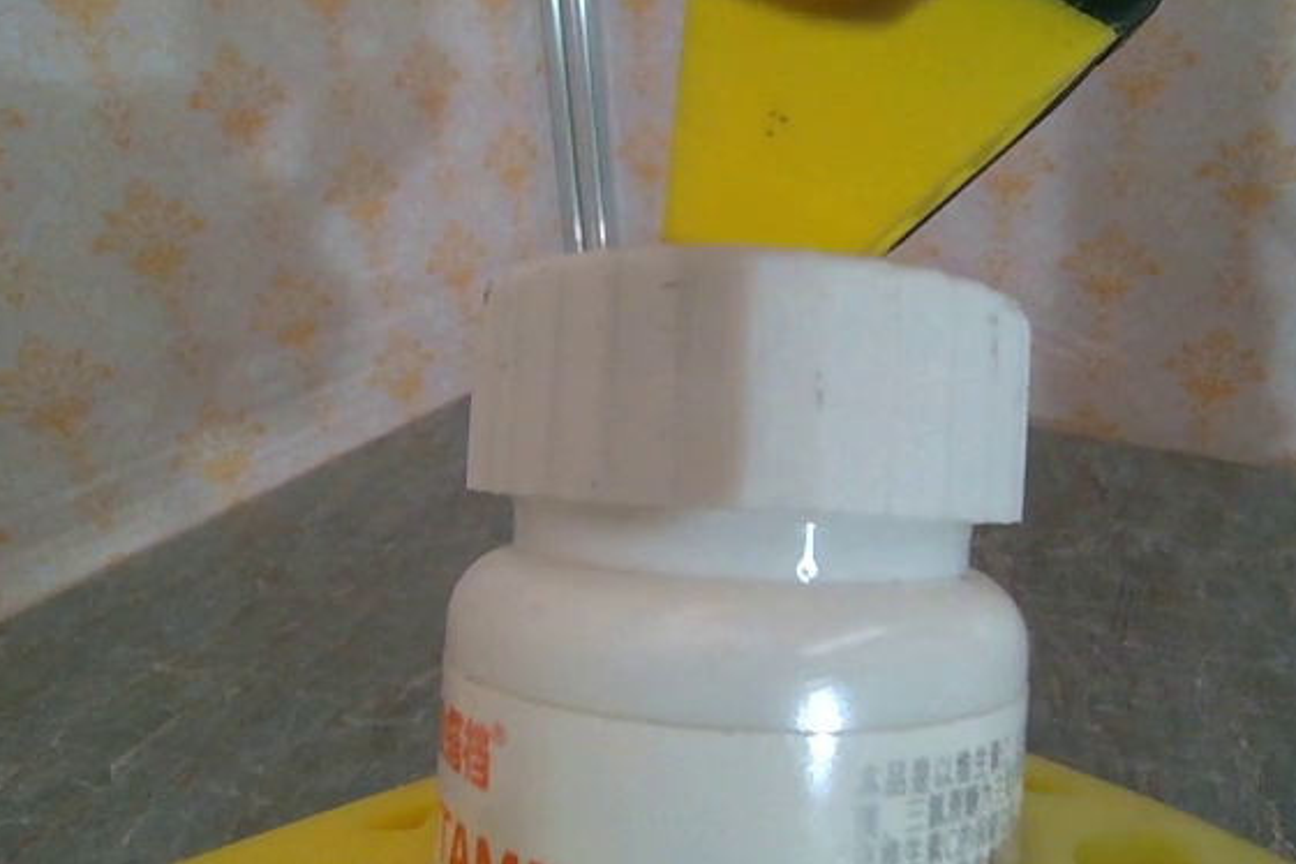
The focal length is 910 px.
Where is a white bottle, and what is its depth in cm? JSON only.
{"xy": [738, 673], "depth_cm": 5.0}
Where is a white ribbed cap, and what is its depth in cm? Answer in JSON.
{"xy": [652, 377], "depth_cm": 5.2}
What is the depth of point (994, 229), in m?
0.621
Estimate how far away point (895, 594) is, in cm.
5.6
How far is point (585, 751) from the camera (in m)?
0.052
